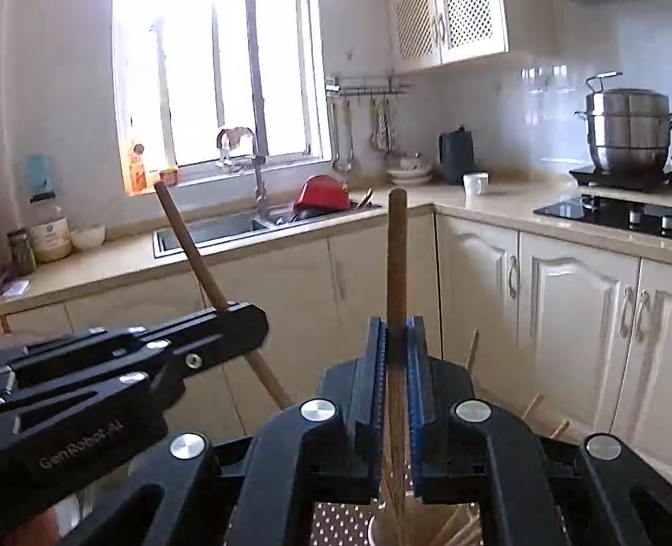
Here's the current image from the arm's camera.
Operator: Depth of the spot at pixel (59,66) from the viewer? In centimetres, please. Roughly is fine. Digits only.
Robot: 123
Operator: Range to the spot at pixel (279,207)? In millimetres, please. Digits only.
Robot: 1679
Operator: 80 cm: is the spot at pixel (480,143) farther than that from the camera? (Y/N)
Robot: Y
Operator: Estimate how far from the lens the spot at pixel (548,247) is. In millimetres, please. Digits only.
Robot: 1073
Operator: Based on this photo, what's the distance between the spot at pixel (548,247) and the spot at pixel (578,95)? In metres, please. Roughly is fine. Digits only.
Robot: 0.77
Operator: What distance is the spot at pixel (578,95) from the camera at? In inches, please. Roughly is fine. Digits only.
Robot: 53
